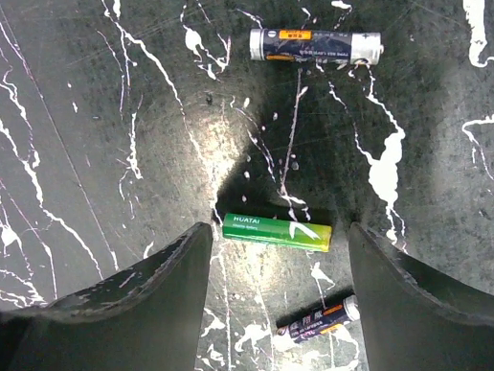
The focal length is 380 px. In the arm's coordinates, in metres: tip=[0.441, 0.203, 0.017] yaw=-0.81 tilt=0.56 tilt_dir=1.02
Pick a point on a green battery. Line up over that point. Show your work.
Green battery: at (312, 237)
Where the gripper would land: (280, 235)
Offset right in the image ~ 0.013 m
Offset up in the image ~ 0.000 m
Image right, in the arm's axes = (cos(yaw), sin(yaw)) = (cos(-0.81), sin(-0.81)) = (0.689, -0.724)
Image up, in the arm's axes = (-sin(yaw), cos(yaw)) = (0.724, 0.689)
Move = offset right * image right + offset up * image up = 0.013 * (0.689, -0.724) + 0.000 * (0.724, 0.689) = (0.009, -0.009) m
New position = tip + move = (0.441, 0.203) + (0.009, -0.009) = (0.450, 0.194) m
Distance to move = sqrt(0.009**2 + (-0.009)**2) = 0.013 m
Lined up already (within 0.02 m)? 0.013 < 0.02, so yes
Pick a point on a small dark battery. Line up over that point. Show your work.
Small dark battery: at (269, 43)
Where the gripper would land: (280, 235)
Offset right in the image ~ -0.002 m
Offset up in the image ~ 0.071 m
Image right, in the arm's axes = (cos(yaw), sin(yaw)) = (cos(-0.81), sin(-0.81)) = (0.689, -0.724)
Image up, in the arm's axes = (-sin(yaw), cos(yaw)) = (0.724, 0.689)
Move = offset right * image right + offset up * image up = -0.002 * (0.689, -0.724) + 0.071 * (0.724, 0.689) = (0.050, 0.050) m
New position = tip + move = (0.441, 0.203) + (0.050, 0.050) = (0.491, 0.253) m
Distance to move = sqrt(0.050**2 + 0.050**2) = 0.071 m
Lined up already (within 0.02 m)? 0.071 >= 0.02, so no
